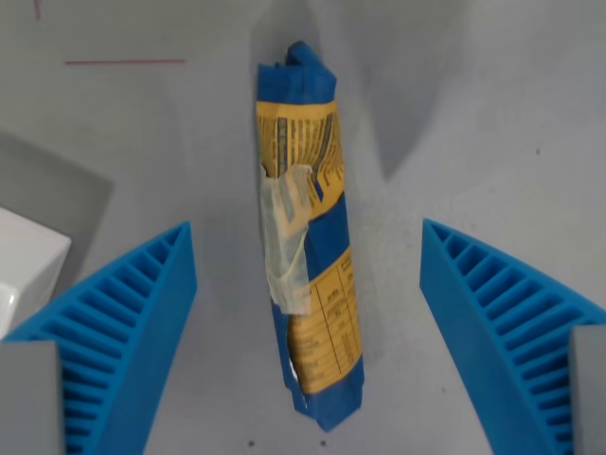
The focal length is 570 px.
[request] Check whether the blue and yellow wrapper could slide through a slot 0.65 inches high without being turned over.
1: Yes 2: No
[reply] 2
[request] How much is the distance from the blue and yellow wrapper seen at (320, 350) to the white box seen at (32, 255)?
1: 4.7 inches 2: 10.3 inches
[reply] 1
